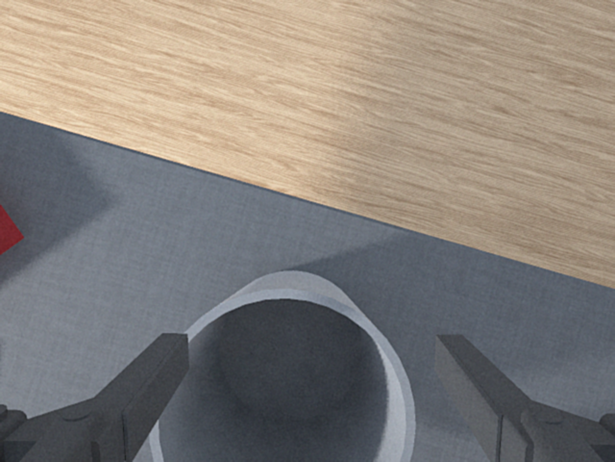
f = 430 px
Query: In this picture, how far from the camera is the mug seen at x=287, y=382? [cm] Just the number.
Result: 23.1
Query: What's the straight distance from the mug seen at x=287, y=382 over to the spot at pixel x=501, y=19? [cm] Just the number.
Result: 96.6
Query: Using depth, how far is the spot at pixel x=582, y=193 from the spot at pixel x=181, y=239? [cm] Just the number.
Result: 93.6
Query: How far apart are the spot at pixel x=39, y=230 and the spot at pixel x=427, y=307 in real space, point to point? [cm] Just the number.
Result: 21.8
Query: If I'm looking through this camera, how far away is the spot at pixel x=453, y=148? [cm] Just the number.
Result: 90.3
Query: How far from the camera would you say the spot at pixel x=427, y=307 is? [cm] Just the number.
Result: 23.7
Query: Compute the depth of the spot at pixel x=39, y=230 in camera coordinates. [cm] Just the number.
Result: 23.6
